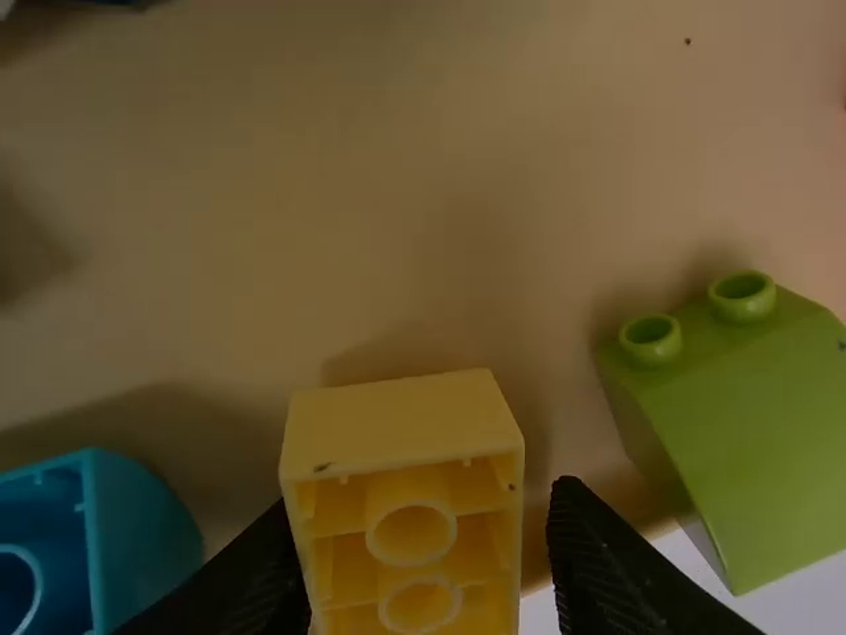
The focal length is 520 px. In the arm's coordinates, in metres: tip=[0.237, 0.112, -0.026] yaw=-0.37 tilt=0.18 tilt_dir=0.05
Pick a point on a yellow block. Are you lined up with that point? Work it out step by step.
Yellow block: pixel (403, 422)
Going straight down, the gripper lands at: (436, 509)
Error right in the picture ≈ -0.006 m
Error up in the picture ≈ 0.028 m
Picture right, in the arm's axes = (cos(yaw), sin(yaw)) = (cos(-0.37), sin(-0.37)) = (0.932, -0.362)
Picture up, in the arm's axes = (-sin(yaw), cos(yaw)) = (0.362, 0.932)
Move = error right × picture right + error up × picture up = -0.006 × (0.932, -0.362) + 0.028 × (0.362, 0.932) = (0.005, 0.028) m
New position = tip + move = (0.237, 0.112) + (0.005, 0.028) = (0.242, 0.140) m
Distance to move = √(0.005² + 0.028²) = 0.028 m
Lined up (within 0.02 m)? 0.028 ≥ 0.02, so no
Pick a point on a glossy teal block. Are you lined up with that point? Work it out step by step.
Glossy teal block: pixel (147, 541)
Going straight down, the gripper lands at: (436, 509)
Error right in the picture ≈ -0.044 m
Error up in the picture ≈ 0.012 m, ignoring height (the point only appears below the landing spot because of the viewpoint)
Picture right, in the arm's axes = (cos(yaw), sin(yaw)) = (cos(-0.37), sin(-0.37)) = (0.932, -0.362)
Picture up, in the arm's axes = (-sin(yaw), cos(yaw)) = (0.362, 0.932)
Move = error right × picture right + error up × picture up = -0.044 × (0.932, -0.362) + 0.012 × (0.362, 0.932) = (-0.037, 0.027) m
New position = tip + move = (0.237, 0.112) + (-0.037, 0.027) = (0.200, 0.139) m
Distance to move = √((-0.037)² + 0.027²) = 0.046 m
Lined up (within 0.02 m)? 0.046 ≥ 0.02, so no
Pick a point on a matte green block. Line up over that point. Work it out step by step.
Matte green block: pixel (779, 422)
Going straight down, the gripper lands at: (436, 509)
Error right in the picture ≈ 0.045 m
Error up in the picture ≈ 0.027 m
Picture right, in the arm's axes = (cos(yaw), sin(yaw)) = (cos(-0.37), sin(-0.37)) = (0.932, -0.362)
Picture up, in the arm's axes = (-sin(yaw), cos(yaw)) = (0.362, 0.932)
Move = error right × picture right + error up × picture up = 0.045 × (0.932, -0.362) + 0.027 × (0.362, 0.932) = (0.052, 0.009) m
New position = tip + move = (0.237, 0.112) + (0.052, 0.009) = (0.289, 0.121) m
Distance to move = √(0.052² + 0.009²) = 0.053 m
Already lined up (within 0.02 m)? 0.053 ≥ 0.02, so no
